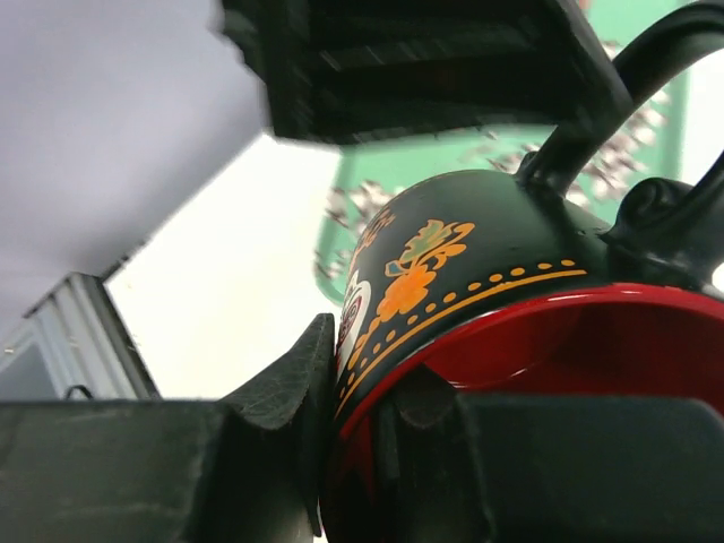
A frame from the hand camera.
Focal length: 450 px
Estimate how far from the lens the surface at x=503, y=92 is. (in millimetres) Answer: 105 mm.
the depth at the surface at x=266, y=261 (millimetres)? Answer: 487 mm.
Please verify whether the lens is less than 50 mm from the surface at x=449, y=394. Yes or no? Answer: No.
From this vantage point, how far off is the surface at x=294, y=261 (millimetres)? Answer: 475 mm.
The surface at x=708, y=356 and the surface at x=166, y=66: which one is nearer to the camera? Answer: The surface at x=708, y=356.
distance camera the surface at x=170, y=166
(in millimetres) Answer: 547 mm.
